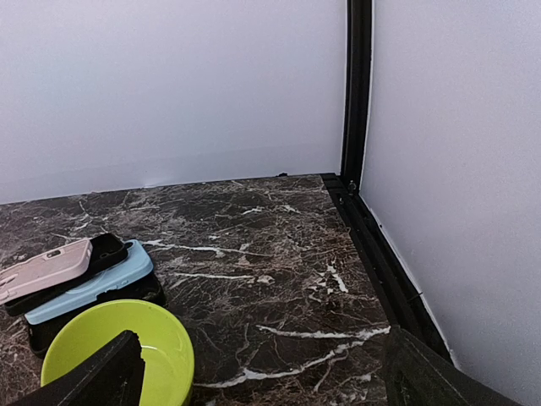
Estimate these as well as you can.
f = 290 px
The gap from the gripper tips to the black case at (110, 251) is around 25.0 centimeters.
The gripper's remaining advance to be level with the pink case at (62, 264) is 12.2 centimeters.
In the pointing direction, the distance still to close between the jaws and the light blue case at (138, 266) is 15.4 centimeters.
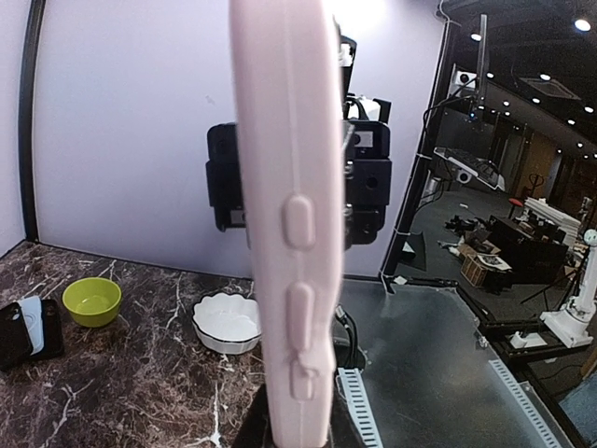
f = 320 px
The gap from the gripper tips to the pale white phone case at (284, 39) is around 9.6 centimeters.
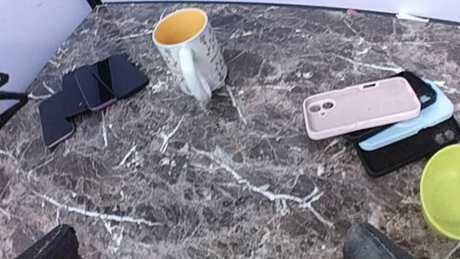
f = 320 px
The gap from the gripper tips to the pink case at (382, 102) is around 35.8 centimeters.
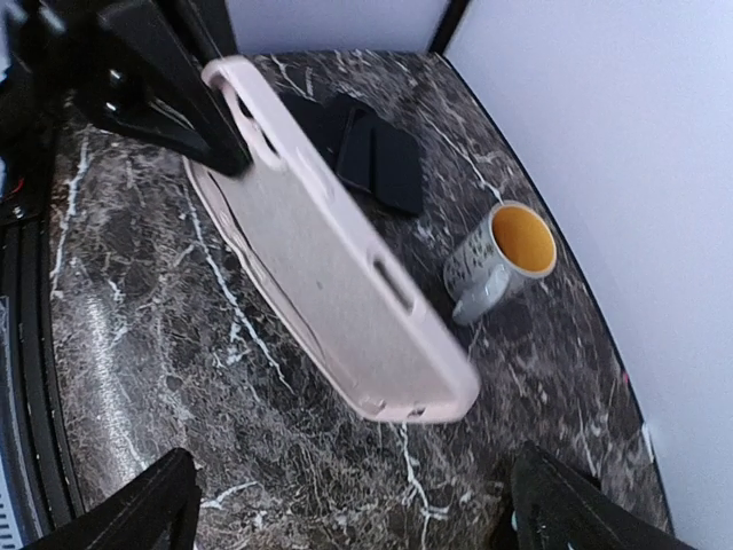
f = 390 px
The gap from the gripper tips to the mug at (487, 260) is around 32.3 centimeters.
